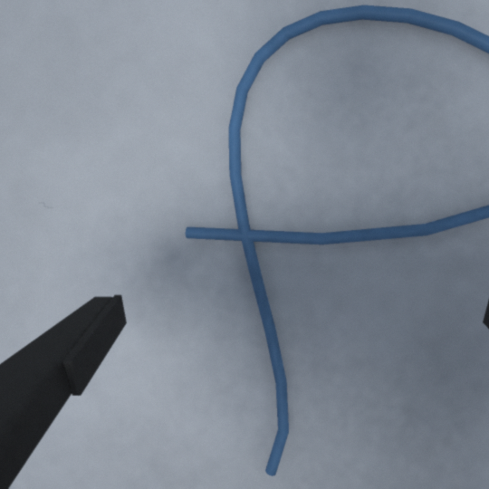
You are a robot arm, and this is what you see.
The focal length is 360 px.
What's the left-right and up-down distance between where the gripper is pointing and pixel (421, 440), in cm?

The move is 5.6cm right and 8.2cm down.

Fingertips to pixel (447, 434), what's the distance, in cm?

Estimated at 10.6cm.

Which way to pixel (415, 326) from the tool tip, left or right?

From what I can see, right.

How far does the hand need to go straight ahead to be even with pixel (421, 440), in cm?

2.3cm in the pointing direction.

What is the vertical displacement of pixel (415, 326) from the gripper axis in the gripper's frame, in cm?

Shift 3.4cm down to line up.

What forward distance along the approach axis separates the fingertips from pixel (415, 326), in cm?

About 3.9cm.

